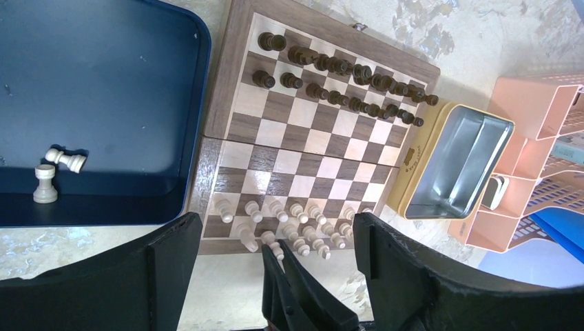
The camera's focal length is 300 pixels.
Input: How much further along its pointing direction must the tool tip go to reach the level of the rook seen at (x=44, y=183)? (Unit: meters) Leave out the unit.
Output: 0.079
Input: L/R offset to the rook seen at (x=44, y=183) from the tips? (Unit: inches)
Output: 8.2 to the left
